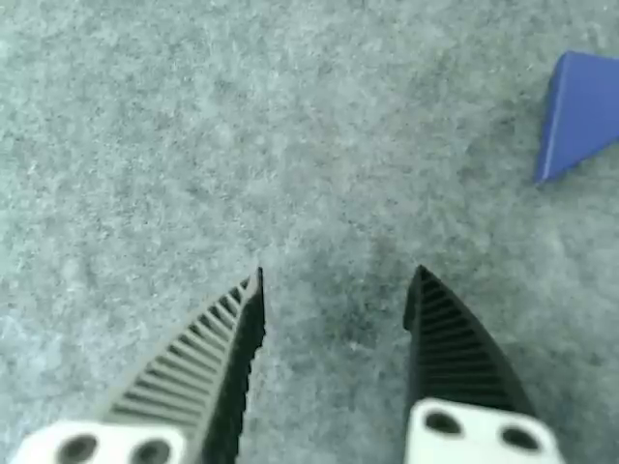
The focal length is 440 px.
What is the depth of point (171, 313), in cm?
15.9
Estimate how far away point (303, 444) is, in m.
0.143
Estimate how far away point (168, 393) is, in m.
0.090
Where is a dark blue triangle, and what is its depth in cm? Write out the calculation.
Position in the image: (575, 110)
Opposite edges: (575, 164), (591, 54)
Span in pixels = √((591 − 575)² + (164 − 54)²) = 111 px
Actual span ≈ 4.0 cm
Distance = focal length × actual span / span in pixels = 440 × 4.0 / 111 = 15.9 cm
